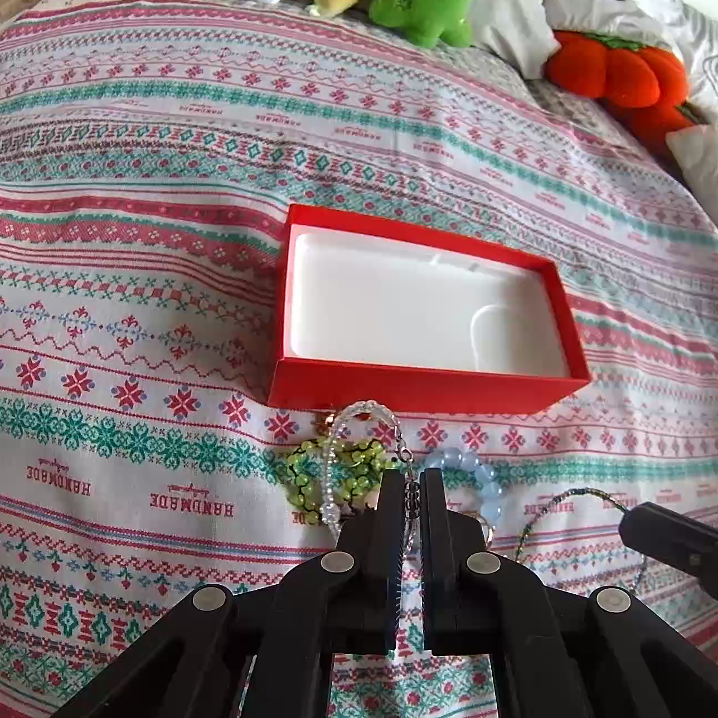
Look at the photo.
How much is the width of the red box?
About 0.109 meters
